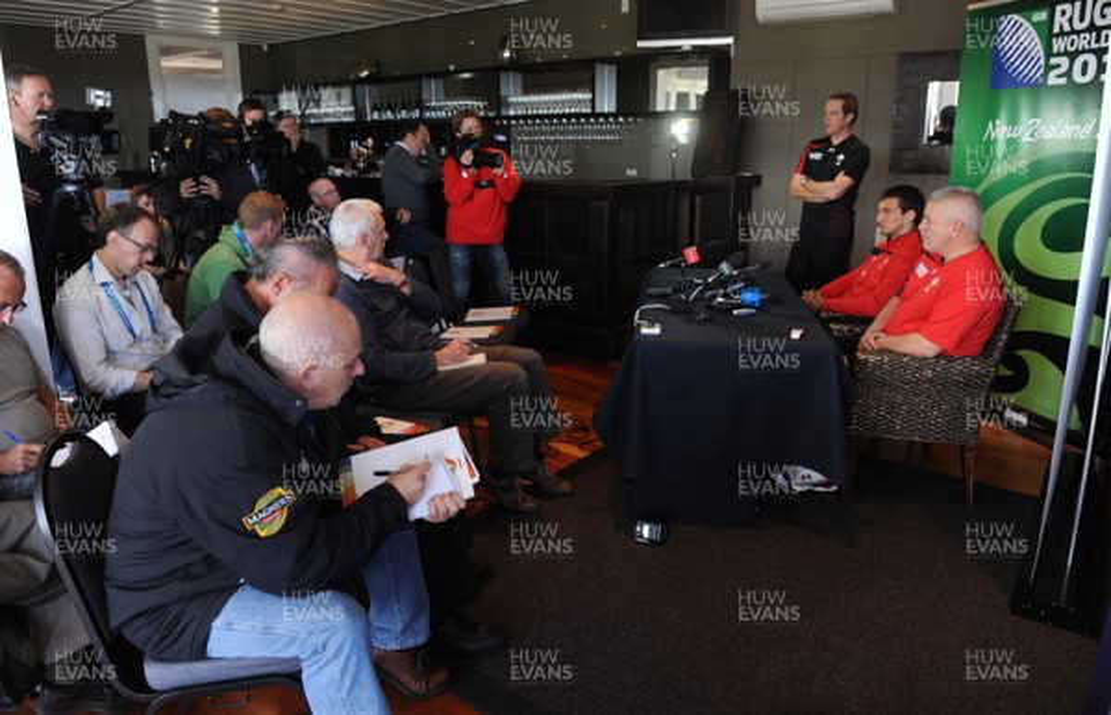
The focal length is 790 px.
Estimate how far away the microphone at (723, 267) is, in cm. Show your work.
Edge pixels: (705, 283), (745, 253)
True size across the view: about 21.1 cm
Size in pixels = sqrt((745 - 705)^2 + (283 - 253)^2) = 50 px
Depth = focal length * true size / size in pixels = 790 * 21.1 / 50 = 333.4 cm
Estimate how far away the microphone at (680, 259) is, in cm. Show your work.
Edge pixels: (657, 263), (701, 261)
True size across the view: about 18.7 cm
Size in pixels = sqrt((701 - 657)^2 + (263 - 261)^2) = 44 px
Depth = focal length * true size / size in pixels = 790 * 18.7 / 44 = 335.8 cm
